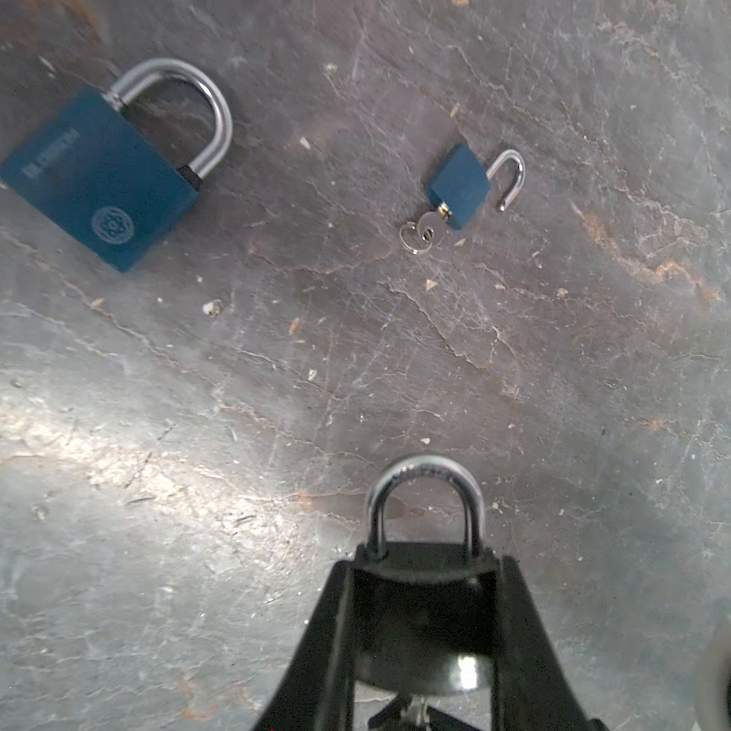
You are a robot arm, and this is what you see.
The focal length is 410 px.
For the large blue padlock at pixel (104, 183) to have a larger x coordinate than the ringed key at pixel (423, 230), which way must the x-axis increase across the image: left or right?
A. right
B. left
B
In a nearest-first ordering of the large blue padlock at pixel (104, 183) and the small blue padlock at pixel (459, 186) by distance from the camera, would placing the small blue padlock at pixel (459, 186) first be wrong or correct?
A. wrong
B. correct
A
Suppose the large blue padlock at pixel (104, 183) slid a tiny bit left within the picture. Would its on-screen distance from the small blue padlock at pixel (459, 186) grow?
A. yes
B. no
A
